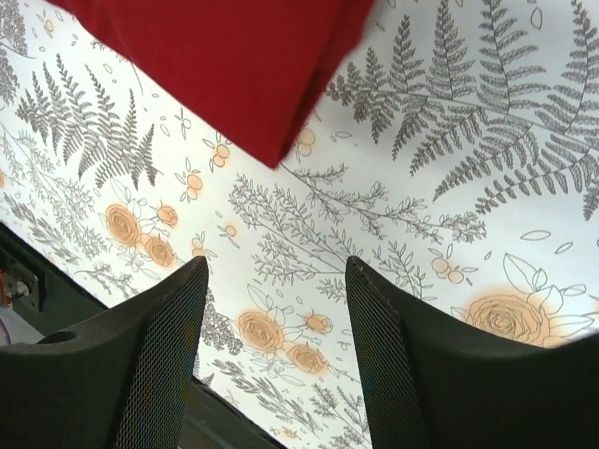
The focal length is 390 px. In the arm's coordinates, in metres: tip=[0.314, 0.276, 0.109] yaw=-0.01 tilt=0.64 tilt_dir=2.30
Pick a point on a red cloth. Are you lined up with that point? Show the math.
Red cloth: at (246, 44)
Going straight down, the gripper lands at: (352, 186)
Gap right in the image: about -0.060 m
Gap up in the image: about 0.076 m
Image right, in the arm's axes = (cos(yaw), sin(yaw)) = (cos(-0.01), sin(-0.01)) = (1.000, -0.010)
Image up, in the arm's axes = (-sin(yaw), cos(yaw)) = (0.010, 1.000)
Move = gap right * image right + gap up * image up = -0.060 * (1.000, -0.010) + 0.076 * (0.010, 1.000) = (-0.059, 0.077) m
Goal = tip + move = (0.314, 0.276) + (-0.059, 0.077) = (0.255, 0.353) m
Distance to move = sqrt((-0.059)^2 + 0.077^2) = 0.097 m
Lined up (within 0.02 m)? 0.097 >= 0.02, so no
